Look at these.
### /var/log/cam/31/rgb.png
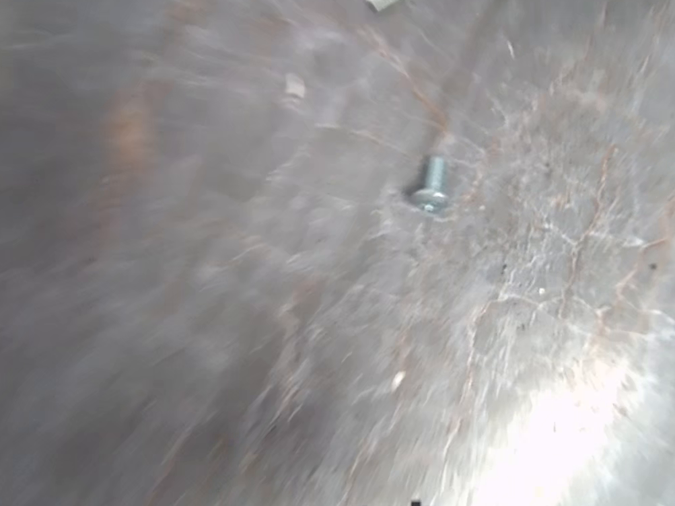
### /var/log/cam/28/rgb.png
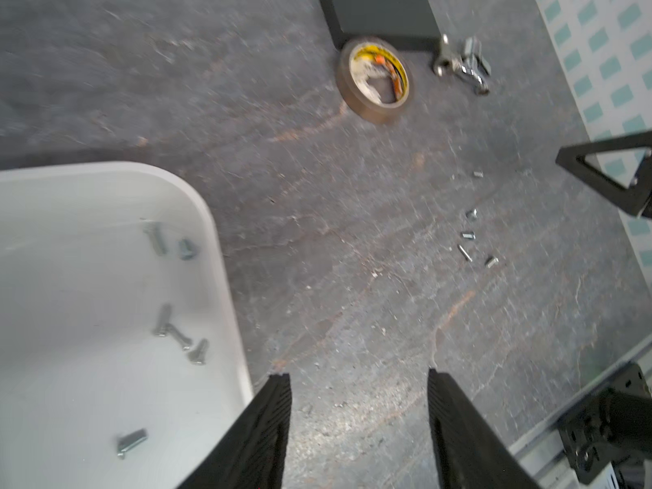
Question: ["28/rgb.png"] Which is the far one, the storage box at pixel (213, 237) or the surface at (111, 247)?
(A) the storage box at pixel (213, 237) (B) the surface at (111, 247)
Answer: (B)

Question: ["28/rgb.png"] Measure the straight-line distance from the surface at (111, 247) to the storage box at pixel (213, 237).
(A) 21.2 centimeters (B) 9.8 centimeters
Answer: (B)

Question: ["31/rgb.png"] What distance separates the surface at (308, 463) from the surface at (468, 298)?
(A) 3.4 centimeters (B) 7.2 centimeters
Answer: (B)

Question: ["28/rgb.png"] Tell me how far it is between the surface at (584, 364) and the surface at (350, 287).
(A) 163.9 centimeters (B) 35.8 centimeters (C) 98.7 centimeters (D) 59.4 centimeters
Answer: (B)

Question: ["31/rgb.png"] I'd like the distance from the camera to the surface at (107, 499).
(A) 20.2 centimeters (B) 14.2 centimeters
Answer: (B)

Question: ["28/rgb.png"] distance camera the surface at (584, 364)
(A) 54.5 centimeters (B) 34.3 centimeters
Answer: (B)

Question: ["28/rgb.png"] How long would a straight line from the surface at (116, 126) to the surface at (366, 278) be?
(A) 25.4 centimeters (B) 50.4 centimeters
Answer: (A)

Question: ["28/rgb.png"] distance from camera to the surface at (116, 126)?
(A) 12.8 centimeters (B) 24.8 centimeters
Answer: (B)

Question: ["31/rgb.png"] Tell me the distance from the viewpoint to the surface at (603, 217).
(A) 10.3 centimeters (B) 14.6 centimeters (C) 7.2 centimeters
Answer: (B)

